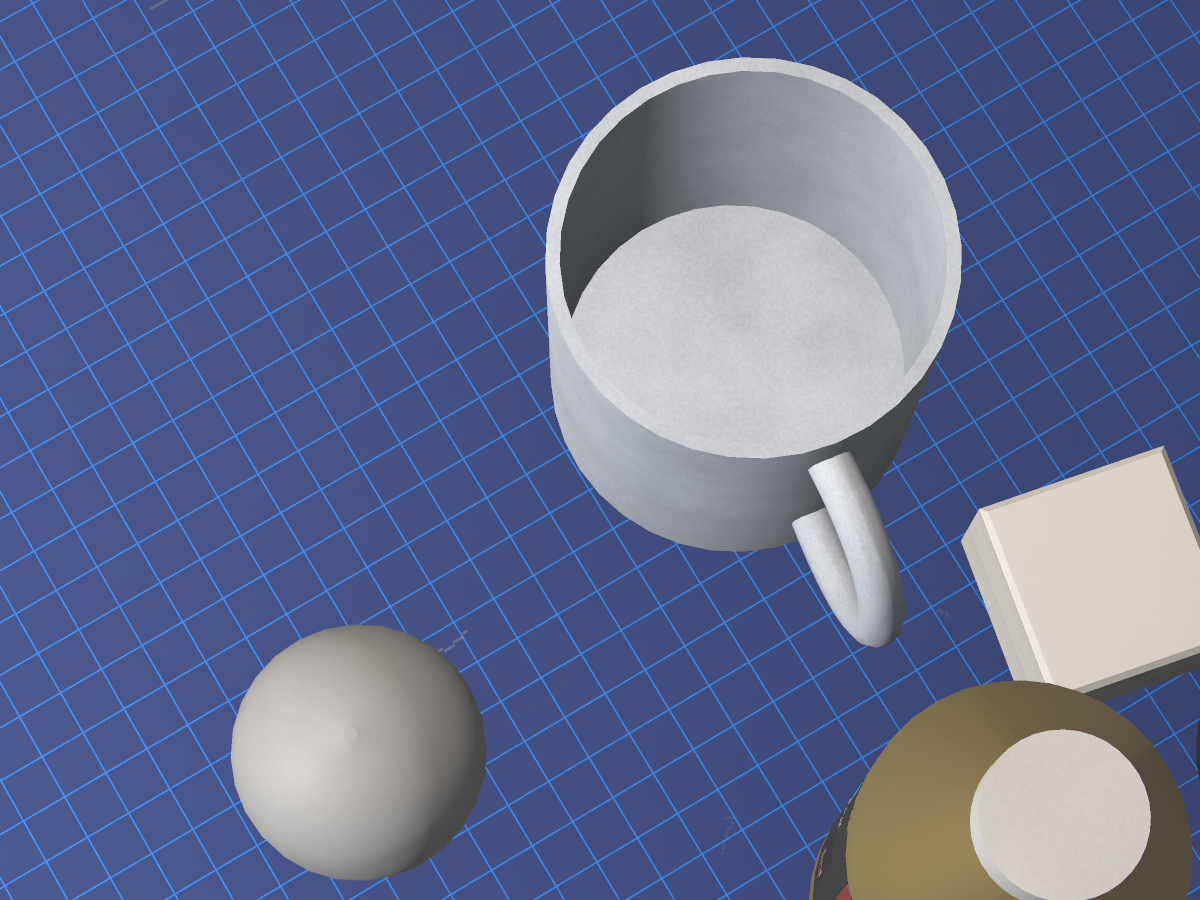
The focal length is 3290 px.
Work out how far point (53, 760) is from the camera's viewpoint.
a) 17.0 cm
b) 36.0 cm
c) 161.2 cm
d) 76.2 cm
d)
how far away is the ball near (359, 752) from the block near (1093, 578)
a) 16.7 cm
b) 8.3 cm
c) 5.9 cm
d) 11.8 cm
a)
How much distance separates the camera from the mug near (752, 315)?
a) 348.0 cm
b) 78.1 cm
c) 734.6 cm
d) 164.9 cm
b)
Is point (772, 433) more distant from the camera than 200 cm?
a) No
b) Yes
a)
